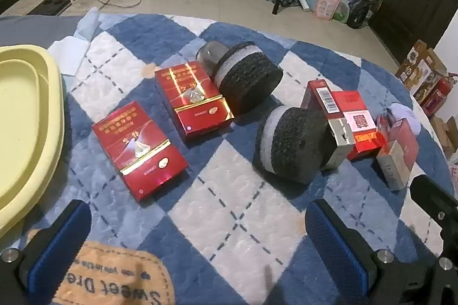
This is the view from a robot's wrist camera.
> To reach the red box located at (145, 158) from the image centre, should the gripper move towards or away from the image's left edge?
Towards.
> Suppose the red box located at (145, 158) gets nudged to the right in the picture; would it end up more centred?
Yes.
